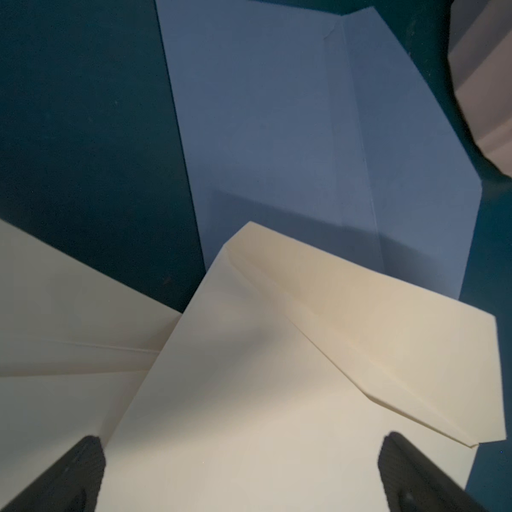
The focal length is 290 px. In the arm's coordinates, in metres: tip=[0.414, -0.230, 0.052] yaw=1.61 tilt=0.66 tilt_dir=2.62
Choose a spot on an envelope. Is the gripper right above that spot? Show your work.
Envelope: at (312, 356)
Where the gripper would land: (212, 403)
Gap right in the image ≈ 0.052 m
Gap up in the image ≈ 0.015 m
Image right, in the arm's axes = (cos(yaw), sin(yaw)) = (cos(1.61), sin(1.61)) = (-0.039, 0.999)
Image up, in the arm's axes = (-sin(yaw), cos(yaw)) = (-0.999, -0.039)
Move = gap right × image right + gap up × image up = 0.052 × (-0.039, 0.999) + 0.015 × (-0.999, -0.039) = (-0.017, 0.051) m
New position = tip + move = (0.414, -0.230) + (-0.017, 0.051) = (0.397, -0.179) m
Length of the move = √((-0.017)² + 0.051²) = 0.054 m
Lined up (within 0.02 m)? 0.054 ≥ 0.02, so no
